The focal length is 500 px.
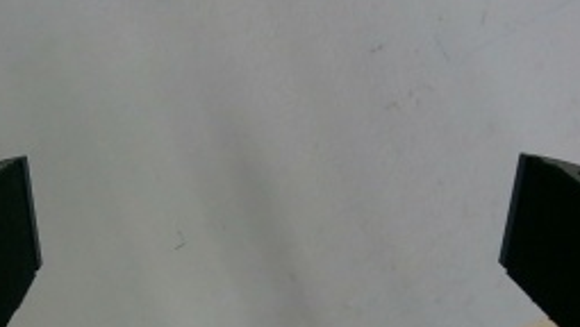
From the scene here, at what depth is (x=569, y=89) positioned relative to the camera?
0.813 ft

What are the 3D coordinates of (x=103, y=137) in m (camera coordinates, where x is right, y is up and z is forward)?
(-0.087, 0.012, 0.221)

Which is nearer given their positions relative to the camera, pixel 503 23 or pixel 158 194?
pixel 158 194

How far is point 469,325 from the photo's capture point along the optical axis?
24.0 centimetres

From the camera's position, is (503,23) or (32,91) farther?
(503,23)

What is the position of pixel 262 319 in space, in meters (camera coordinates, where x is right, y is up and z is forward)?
(-0.013, -0.071, 0.228)

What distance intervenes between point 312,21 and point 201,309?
14.3cm

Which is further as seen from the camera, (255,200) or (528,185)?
(255,200)

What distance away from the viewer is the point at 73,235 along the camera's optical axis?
0.714 ft

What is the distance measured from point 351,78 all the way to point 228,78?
5.7 cm

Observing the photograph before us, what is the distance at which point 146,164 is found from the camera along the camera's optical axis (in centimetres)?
22.3

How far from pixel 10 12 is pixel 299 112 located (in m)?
0.146

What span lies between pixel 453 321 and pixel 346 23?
145 mm

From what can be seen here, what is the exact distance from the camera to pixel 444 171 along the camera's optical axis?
0.240 metres

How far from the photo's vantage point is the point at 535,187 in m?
0.098

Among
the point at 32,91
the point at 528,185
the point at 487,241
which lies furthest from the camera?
the point at 487,241

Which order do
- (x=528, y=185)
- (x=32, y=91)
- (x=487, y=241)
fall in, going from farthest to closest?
1. (x=487, y=241)
2. (x=32, y=91)
3. (x=528, y=185)

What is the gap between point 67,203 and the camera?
21.8cm

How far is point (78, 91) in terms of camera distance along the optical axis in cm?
22.0

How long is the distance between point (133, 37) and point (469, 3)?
6.27 inches

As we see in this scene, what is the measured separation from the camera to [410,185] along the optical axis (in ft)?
0.780

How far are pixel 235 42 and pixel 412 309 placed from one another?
14.7cm

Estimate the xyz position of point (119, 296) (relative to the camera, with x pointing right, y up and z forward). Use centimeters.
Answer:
(-7.8, -6.1, 22.0)
